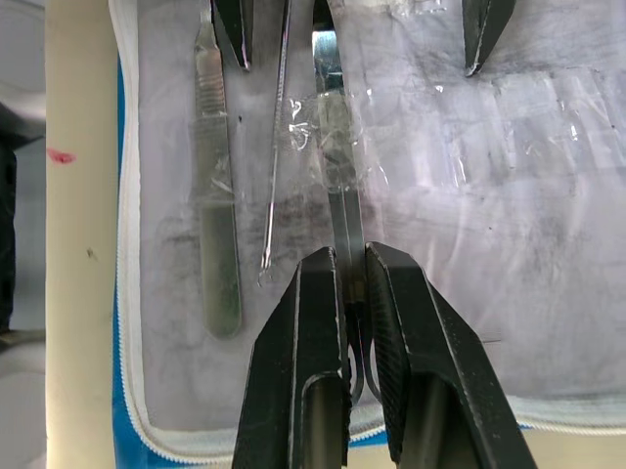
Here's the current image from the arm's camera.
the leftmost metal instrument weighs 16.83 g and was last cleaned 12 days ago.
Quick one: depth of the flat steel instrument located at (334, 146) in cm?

11.7 cm

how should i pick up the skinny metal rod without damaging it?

grip it gently around the middle of its shaft and keep clear of the fine tip.

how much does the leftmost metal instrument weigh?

it weighs 16.83 g.

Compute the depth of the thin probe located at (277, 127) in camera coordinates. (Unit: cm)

11.9 cm

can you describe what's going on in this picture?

a few metal instruments are laid out on a worn, greyish zippered pouch with clear plastic and tape on it. black gripper jaws reach in from the bottom, on either side of one of the instruments. the pouch sits on a cream-coloured surface.

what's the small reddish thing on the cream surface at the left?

a red smudge or mark

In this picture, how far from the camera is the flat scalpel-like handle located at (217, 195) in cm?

11.6 cm

